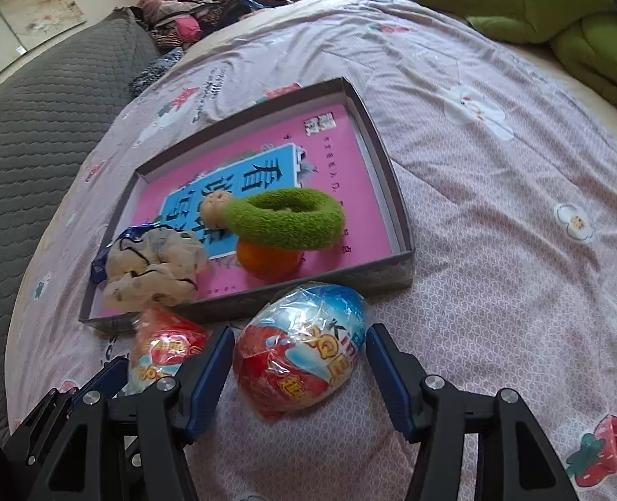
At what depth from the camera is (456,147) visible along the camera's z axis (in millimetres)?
183

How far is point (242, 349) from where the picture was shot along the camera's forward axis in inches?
4.31

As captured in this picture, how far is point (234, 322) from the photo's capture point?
0.548 ft

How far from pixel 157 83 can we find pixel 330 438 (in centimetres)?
103.3

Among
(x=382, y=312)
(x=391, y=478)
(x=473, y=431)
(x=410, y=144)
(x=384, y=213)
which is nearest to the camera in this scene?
(x=473, y=431)

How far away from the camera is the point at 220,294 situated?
0.183 meters

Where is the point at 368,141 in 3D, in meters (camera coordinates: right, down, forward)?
(0.049, -0.089, 0.203)

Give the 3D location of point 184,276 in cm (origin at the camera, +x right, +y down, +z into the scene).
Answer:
(-7.5, 1.5, 15.0)

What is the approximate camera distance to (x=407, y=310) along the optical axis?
13.8 centimetres

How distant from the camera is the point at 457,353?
11.5 centimetres

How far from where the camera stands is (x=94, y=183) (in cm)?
43.5

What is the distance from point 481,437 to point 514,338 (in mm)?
71

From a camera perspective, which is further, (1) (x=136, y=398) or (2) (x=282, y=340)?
(2) (x=282, y=340)

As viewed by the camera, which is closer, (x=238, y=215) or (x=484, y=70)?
(x=238, y=215)

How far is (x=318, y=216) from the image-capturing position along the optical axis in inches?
5.30

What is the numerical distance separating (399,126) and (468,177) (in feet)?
0.285

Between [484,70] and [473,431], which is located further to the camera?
[484,70]

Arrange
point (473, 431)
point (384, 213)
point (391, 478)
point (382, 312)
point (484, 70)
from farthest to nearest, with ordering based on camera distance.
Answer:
point (484, 70)
point (384, 213)
point (382, 312)
point (391, 478)
point (473, 431)

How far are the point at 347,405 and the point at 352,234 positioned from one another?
0.102m

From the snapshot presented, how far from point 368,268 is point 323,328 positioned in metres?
0.037

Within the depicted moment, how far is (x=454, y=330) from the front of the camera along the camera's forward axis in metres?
0.122

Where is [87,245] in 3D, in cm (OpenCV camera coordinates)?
(-32.5, -1.2, 29.9)
